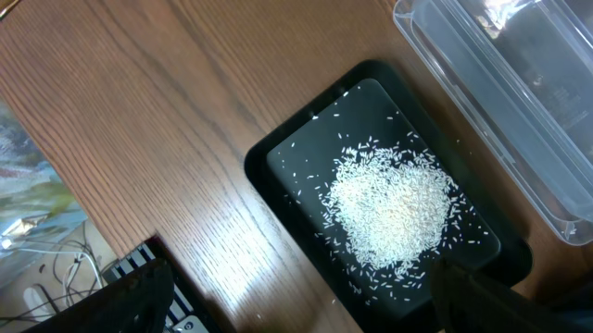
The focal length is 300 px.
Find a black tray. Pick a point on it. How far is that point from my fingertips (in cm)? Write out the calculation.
Where the fingertips would meet: at (295, 273), depth ≈ 9.5 cm
Black tray: at (367, 106), depth ≈ 34.2 cm
Forward = object depth − fingertip depth = 34.2 − 9.5 = 24.7 cm
Right of the fingertips ≈ 7.9 cm
Down from the fingertips ≈ -10.2 cm
Total distance = √(forward² + right² + down²) = √(24.7² + 7.9² + (-10.2)²) = 27.9 cm
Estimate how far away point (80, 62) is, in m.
0.387
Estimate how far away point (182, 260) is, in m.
0.385
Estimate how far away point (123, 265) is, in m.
0.371
